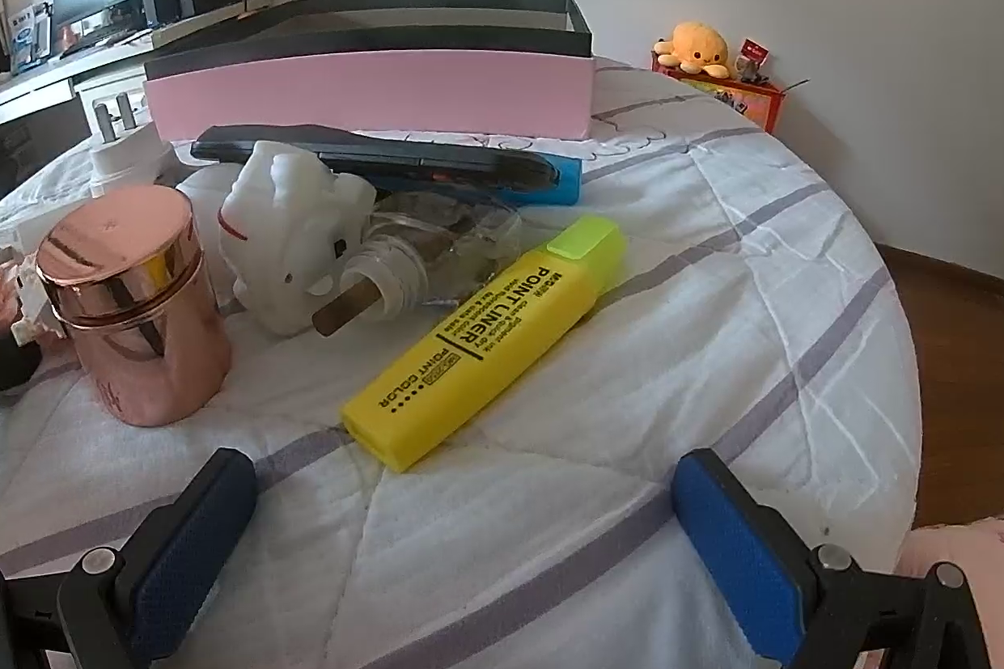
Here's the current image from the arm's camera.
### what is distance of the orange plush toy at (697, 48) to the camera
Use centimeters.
around 96 centimeters

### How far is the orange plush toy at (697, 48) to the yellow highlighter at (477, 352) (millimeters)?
around 1192 millimeters

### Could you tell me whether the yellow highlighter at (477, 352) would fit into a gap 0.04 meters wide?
yes

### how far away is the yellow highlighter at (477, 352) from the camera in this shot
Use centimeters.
around 12 centimeters

